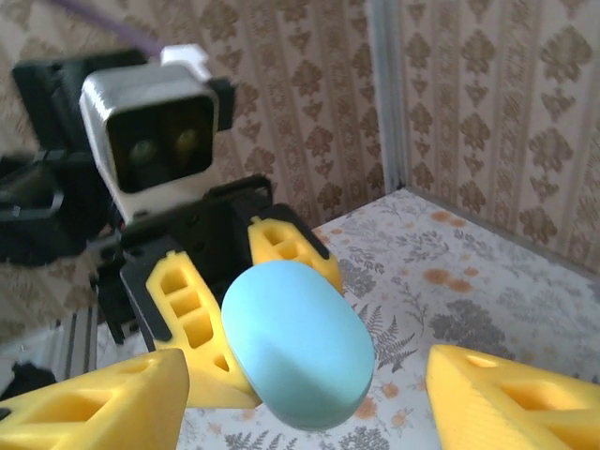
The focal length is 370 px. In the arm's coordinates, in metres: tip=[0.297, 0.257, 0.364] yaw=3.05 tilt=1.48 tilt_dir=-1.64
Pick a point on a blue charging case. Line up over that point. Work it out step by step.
Blue charging case: at (303, 349)
Spot straight below the gripper: (322, 417)
Offset right in the image ≈ -0.003 m
Offset up in the image ≈ 0.016 m
Image right, in the arm's axes = (cos(yaw), sin(yaw)) = (cos(3.05), sin(3.05)) = (-0.996, 0.091)
Image up, in the arm's axes = (-sin(yaw), cos(yaw)) = (-0.091, -0.996)
Move = offset right × image right + offset up × image up = -0.003 × (-0.996, 0.091) + 0.016 × (-0.091, -0.996) = (0.002, -0.016) m
New position = tip + move = (0.297, 0.257) + (0.002, -0.016) = (0.299, 0.241) m
Length of the move = √(0.002² + (-0.016)²) = 0.016 m
Lined up to begin with (within 0.02 m)? 0.016 < 0.02, so yes
